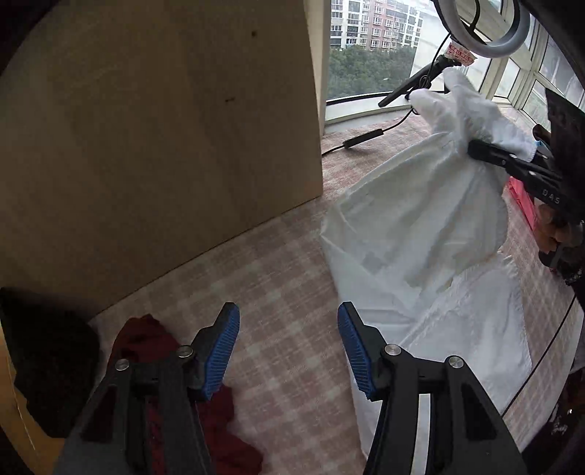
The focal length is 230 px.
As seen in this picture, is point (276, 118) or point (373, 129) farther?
point (373, 129)

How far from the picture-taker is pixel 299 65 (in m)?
0.15

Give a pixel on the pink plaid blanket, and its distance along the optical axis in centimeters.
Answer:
(286, 256), 24.7 centimeters

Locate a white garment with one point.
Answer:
(420, 226)

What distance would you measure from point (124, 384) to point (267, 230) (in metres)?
0.22

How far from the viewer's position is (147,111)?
0.12 meters

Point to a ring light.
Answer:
(486, 37)

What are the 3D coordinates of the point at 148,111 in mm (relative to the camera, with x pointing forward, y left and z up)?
(120, 105, 101)

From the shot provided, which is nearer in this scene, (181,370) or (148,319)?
(181,370)

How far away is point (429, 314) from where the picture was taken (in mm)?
197

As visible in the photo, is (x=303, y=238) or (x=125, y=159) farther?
(x=303, y=238)

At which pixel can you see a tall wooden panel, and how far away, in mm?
(164, 146), 147 mm

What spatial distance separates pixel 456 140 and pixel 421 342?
0.687 feet

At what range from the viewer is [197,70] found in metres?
0.12

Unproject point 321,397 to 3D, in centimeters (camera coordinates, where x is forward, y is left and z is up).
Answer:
(18.0, -3.1, -14.5)

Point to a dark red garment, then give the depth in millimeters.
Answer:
(146,336), 176 millimeters

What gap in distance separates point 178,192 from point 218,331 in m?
0.14

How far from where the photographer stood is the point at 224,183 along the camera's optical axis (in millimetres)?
202

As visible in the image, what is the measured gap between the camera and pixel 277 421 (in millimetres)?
170

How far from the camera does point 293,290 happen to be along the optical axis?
0.754ft

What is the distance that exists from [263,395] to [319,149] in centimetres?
26.2

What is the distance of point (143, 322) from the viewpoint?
185 mm
